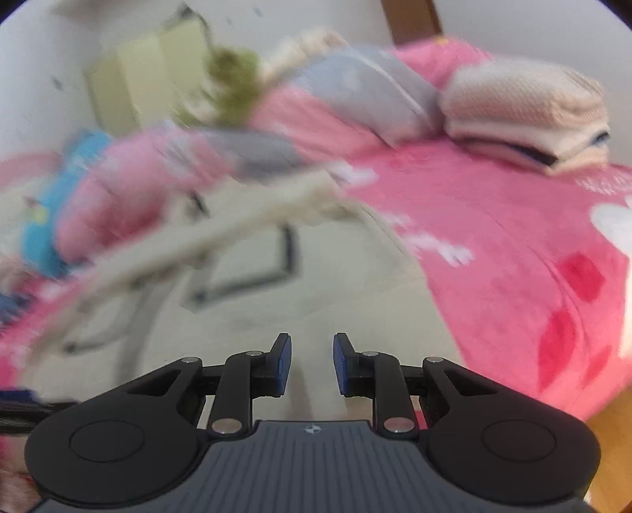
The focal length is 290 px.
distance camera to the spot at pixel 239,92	51 cm
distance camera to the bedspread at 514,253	21 cm
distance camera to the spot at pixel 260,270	28 cm
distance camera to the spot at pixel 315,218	35 cm
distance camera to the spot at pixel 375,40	206 cm
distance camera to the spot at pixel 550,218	24 cm
